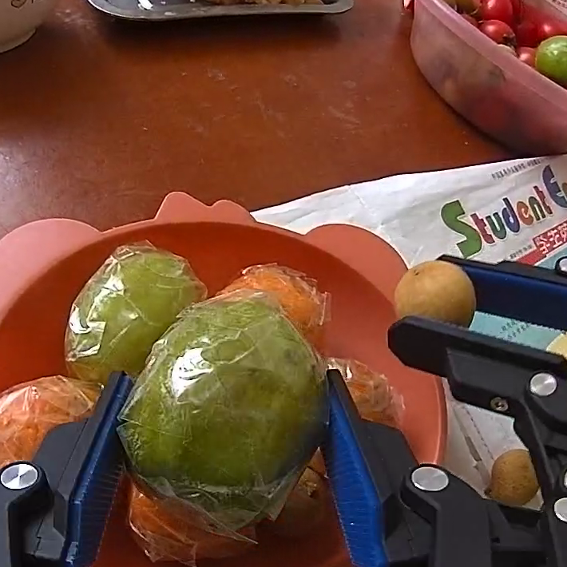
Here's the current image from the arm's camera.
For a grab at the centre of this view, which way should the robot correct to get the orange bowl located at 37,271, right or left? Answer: left
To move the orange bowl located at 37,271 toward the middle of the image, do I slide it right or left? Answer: right
